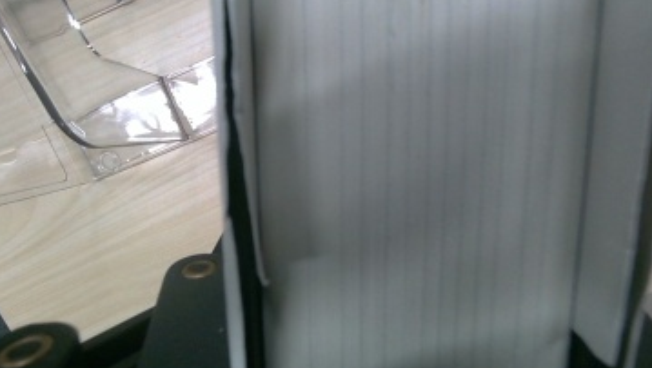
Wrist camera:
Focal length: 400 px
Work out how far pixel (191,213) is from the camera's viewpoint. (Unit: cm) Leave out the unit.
28.2

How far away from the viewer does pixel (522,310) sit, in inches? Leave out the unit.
2.4

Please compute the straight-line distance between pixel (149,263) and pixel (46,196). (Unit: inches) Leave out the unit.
3.4

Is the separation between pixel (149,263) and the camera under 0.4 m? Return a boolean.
True

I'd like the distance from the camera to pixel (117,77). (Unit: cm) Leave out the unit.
26.5

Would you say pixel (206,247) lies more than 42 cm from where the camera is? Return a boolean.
False

